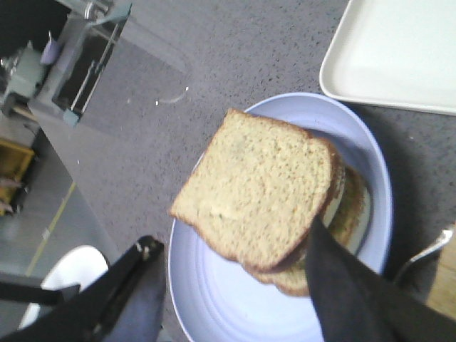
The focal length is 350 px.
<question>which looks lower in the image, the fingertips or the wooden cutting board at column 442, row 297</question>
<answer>the wooden cutting board at column 442, row 297</answer>
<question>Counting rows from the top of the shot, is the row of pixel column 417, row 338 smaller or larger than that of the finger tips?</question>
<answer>larger</answer>
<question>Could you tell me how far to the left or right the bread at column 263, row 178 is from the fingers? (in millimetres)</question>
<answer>23 to the right</answer>
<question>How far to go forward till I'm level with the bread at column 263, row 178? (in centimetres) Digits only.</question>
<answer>13.1</answer>
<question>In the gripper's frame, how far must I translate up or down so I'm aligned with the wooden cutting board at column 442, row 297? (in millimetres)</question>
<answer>57 down</answer>
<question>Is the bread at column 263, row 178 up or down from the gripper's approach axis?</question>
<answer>down</answer>
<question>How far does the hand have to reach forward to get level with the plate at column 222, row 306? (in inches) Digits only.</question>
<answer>5.8</answer>
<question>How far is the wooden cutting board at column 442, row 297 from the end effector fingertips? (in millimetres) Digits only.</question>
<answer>130</answer>
